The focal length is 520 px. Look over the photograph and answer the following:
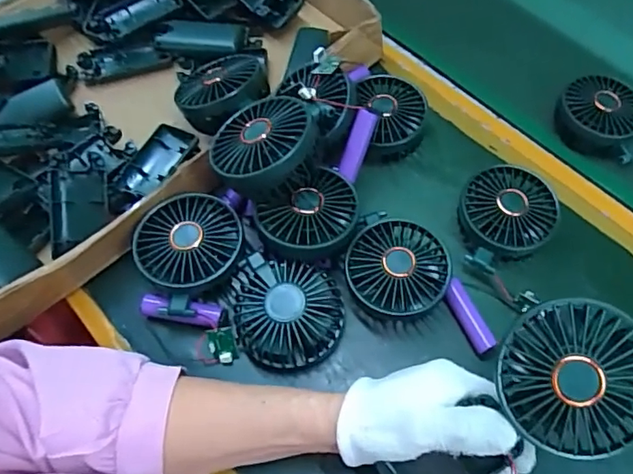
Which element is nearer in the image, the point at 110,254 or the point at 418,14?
the point at 110,254

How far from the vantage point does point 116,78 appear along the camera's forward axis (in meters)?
0.581

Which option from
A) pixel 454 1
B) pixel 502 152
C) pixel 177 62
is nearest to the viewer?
pixel 502 152

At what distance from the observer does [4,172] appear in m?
0.482

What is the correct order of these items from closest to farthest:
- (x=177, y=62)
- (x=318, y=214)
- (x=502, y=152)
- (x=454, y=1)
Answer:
1. (x=318, y=214)
2. (x=502, y=152)
3. (x=177, y=62)
4. (x=454, y=1)

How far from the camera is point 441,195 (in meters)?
0.492

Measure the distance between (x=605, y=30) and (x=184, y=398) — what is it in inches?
26.06

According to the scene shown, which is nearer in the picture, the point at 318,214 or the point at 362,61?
the point at 318,214

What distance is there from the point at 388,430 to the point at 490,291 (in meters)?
0.189

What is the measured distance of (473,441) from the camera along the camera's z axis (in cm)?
29.0

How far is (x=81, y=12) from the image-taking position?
57.8cm

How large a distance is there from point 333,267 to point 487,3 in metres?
0.433

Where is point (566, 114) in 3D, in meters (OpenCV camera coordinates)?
(0.264, -0.129, 0.520)

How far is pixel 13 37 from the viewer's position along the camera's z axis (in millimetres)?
560

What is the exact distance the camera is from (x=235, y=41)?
0.577 m

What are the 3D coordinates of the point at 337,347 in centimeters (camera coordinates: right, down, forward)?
(1.9, 9.3, 44.1)

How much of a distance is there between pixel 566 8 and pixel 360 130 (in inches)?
16.58

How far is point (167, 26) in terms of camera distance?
57.2cm

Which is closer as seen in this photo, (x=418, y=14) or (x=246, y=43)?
(x=246, y=43)

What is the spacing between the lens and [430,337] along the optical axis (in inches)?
17.00

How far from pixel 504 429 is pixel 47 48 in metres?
0.544

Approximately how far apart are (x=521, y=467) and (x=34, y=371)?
1.051ft

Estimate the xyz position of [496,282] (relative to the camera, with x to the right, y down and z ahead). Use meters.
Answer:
(0.159, 0.040, 0.445)
